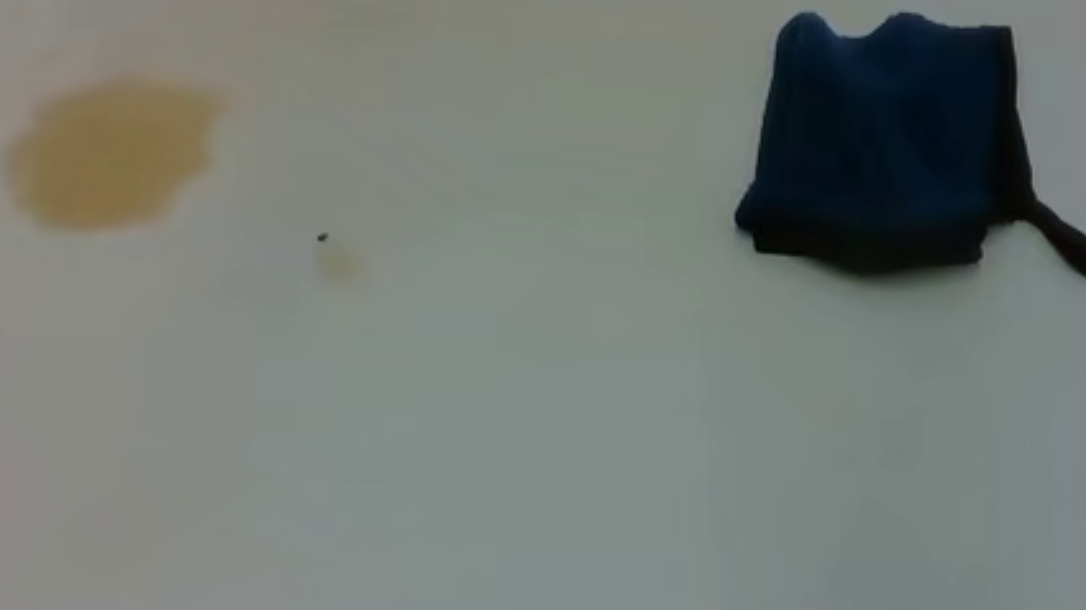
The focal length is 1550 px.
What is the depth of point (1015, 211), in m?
0.592
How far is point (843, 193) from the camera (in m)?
0.587
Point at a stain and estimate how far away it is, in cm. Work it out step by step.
Location: (111, 149)
Endpoints: (8, 153), (208, 153)
Size in pixels = 208 - 8 = 200 px
Physical size ≈ 7.9 cm
Distance = focal length × physical size / size in pixels = 1550 × 7.9 / 200 = 61.2 cm
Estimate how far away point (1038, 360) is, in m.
0.558
